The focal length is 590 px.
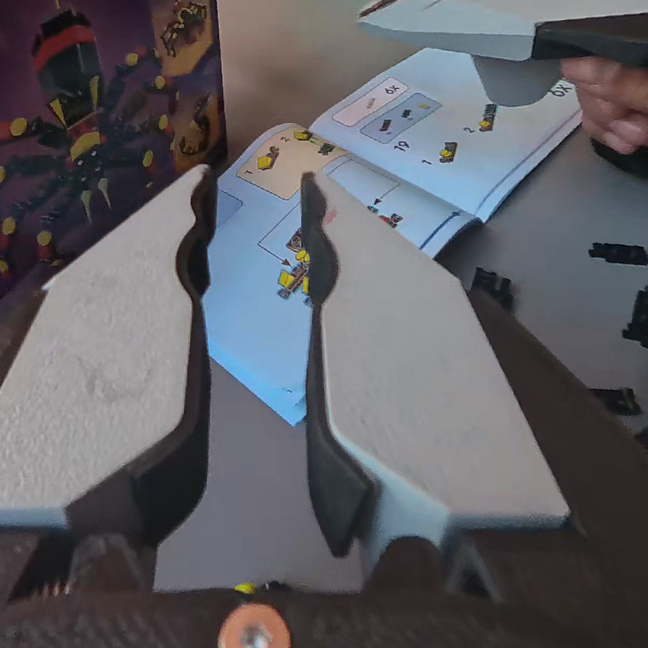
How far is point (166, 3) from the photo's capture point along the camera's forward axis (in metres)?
0.195

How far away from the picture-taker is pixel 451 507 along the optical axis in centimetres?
7.0

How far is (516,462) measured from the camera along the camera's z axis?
7.5 centimetres

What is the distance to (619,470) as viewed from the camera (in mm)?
76

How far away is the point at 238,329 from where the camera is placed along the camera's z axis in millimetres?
223

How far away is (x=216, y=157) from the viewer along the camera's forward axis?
27.5cm

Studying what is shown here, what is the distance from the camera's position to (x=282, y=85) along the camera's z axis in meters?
0.328

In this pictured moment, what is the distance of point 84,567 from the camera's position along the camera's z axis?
0.061 metres

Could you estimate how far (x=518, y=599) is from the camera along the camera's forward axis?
0.064 meters
